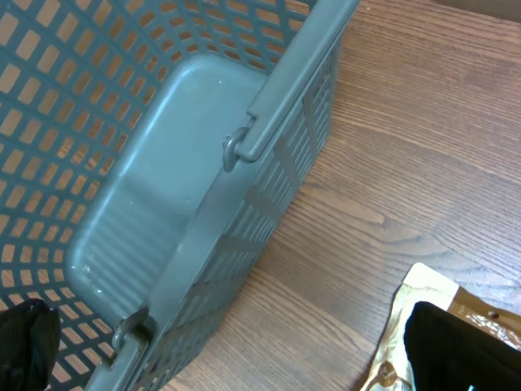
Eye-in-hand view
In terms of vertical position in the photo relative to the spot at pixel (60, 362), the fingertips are further up.
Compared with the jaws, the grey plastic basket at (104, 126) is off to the left.
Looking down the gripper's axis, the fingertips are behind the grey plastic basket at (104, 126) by 14 in.
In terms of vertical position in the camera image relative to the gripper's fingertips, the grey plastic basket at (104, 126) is further up.
